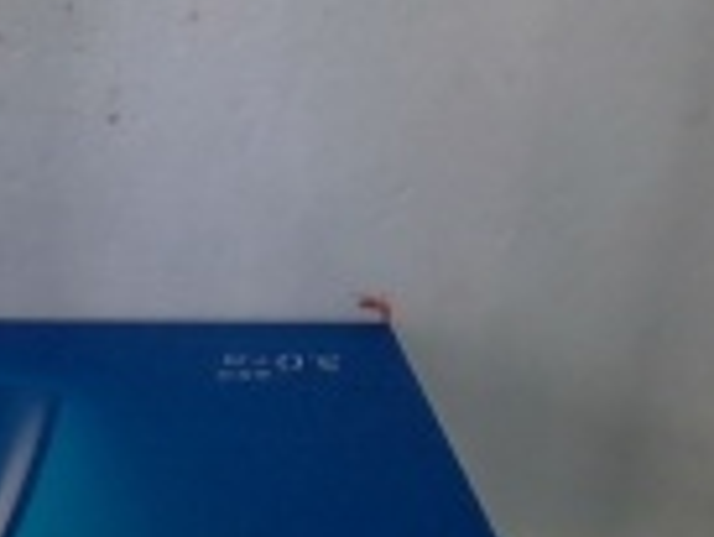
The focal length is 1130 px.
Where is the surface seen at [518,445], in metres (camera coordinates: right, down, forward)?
(0.046, 0.052, 0.353)

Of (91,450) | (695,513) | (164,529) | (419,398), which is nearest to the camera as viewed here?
(164,529)

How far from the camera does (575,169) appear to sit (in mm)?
328

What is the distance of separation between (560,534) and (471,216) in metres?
0.107

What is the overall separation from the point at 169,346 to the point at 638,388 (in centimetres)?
14.2

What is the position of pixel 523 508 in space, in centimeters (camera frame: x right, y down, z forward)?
(4.8, 7.2, 36.0)

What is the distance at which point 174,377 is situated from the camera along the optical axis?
0.286m

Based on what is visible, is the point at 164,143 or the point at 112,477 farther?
the point at 164,143

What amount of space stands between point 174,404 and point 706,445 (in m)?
0.175

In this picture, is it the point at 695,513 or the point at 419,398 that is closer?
the point at 419,398

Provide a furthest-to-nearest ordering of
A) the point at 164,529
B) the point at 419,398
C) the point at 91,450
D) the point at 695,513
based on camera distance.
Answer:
the point at 695,513, the point at 419,398, the point at 91,450, the point at 164,529

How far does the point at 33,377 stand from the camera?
0.279 m

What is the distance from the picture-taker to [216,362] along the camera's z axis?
29.7 centimetres

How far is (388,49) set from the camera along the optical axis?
30.6 centimetres

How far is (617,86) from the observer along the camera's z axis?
322 millimetres

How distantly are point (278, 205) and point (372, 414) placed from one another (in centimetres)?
6.9

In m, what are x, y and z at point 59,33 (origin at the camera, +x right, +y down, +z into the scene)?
(-0.079, -0.062, 0.288)

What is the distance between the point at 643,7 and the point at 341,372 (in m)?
0.128

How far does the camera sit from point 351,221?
320mm

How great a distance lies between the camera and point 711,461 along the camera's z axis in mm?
367

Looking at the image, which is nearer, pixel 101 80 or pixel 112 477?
pixel 112 477

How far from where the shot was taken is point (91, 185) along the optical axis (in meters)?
0.303

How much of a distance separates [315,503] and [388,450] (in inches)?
1.14
